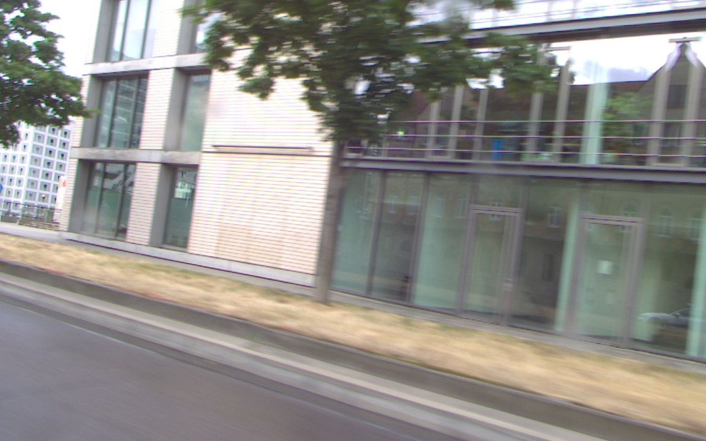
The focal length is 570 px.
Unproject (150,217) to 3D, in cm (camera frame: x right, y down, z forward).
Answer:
(-794, -8, 2279)

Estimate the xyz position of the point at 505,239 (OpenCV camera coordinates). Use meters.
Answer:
(4.98, 0.61, 18.18)

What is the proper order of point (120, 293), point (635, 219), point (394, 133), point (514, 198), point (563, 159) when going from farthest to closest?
point (563, 159), point (514, 198), point (635, 219), point (394, 133), point (120, 293)

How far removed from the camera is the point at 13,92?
63.0 feet

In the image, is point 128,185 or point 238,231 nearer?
point 238,231

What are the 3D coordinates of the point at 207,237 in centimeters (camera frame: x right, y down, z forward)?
(-525, 63, 2085)

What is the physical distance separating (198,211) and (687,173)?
1589 centimetres

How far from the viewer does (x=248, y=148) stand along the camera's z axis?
1993 cm

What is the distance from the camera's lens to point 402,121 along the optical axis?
35.7ft

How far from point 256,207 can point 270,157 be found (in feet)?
5.62

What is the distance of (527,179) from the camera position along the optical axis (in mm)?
14851

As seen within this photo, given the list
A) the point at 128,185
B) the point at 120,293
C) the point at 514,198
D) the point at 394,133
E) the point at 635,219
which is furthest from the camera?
the point at 128,185

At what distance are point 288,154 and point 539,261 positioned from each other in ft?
30.6

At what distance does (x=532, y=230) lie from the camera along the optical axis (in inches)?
750

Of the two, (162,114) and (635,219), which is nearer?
(635,219)

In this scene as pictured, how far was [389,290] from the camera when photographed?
64.6ft

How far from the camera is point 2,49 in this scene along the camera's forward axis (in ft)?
66.9

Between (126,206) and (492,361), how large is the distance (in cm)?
2030

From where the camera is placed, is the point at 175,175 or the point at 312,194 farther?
the point at 175,175

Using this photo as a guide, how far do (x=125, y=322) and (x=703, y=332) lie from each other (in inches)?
462

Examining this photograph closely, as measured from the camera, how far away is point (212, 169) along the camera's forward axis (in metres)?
21.1

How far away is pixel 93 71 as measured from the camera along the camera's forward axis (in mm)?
26076

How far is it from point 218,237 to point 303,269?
4096 millimetres
